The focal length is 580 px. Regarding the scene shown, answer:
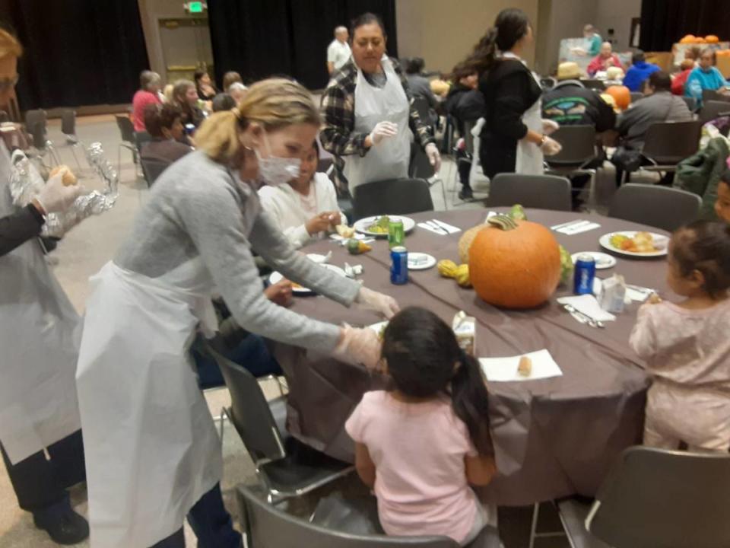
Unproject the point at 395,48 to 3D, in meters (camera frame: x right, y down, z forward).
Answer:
(0.73, -5.32, 13.70)

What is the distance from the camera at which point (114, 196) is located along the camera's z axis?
76.8 inches

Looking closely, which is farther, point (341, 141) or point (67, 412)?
point (341, 141)

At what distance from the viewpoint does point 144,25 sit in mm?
12414

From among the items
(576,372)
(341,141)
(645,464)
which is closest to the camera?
(645,464)

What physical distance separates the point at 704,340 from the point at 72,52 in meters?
13.7

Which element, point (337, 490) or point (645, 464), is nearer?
point (645, 464)

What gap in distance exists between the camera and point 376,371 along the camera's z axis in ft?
5.33

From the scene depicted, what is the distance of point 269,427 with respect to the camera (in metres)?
1.74

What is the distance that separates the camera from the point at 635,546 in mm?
1437

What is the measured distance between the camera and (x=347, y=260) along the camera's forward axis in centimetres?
237

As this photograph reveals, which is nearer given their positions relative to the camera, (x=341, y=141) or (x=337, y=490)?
(x=337, y=490)

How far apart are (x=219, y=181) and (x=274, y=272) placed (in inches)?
33.6

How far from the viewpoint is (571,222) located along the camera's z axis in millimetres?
2672

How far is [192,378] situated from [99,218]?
17.9 ft

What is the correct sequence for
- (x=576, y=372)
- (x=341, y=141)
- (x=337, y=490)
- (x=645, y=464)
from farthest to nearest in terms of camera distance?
(x=341, y=141)
(x=337, y=490)
(x=576, y=372)
(x=645, y=464)

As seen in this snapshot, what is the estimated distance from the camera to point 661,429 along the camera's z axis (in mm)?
1514

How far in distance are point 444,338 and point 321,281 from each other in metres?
0.66

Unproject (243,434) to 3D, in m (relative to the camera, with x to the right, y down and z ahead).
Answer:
(-0.40, 0.53, 1.93)

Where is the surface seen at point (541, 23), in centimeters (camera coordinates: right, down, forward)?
(421, -599, 1387)

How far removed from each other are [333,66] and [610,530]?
34.0 feet

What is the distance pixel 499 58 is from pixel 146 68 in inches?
443

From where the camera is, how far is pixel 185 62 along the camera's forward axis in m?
13.1
